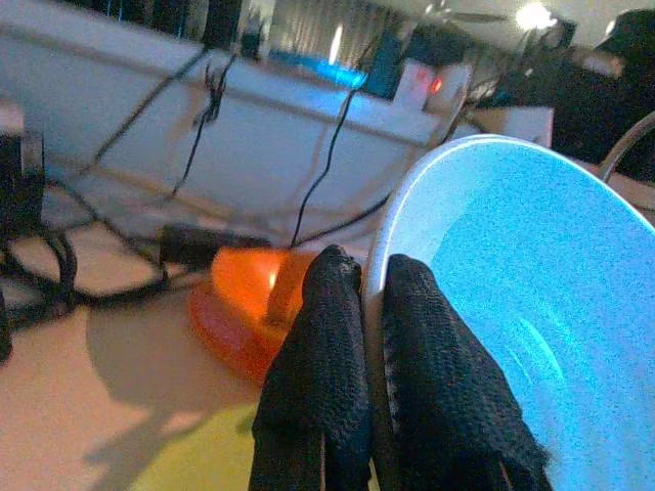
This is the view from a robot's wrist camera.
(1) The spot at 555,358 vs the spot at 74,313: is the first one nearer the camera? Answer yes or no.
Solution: yes
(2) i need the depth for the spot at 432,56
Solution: It's about 21.6 inches away.
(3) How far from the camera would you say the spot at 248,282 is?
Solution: Estimated at 14.9 inches.
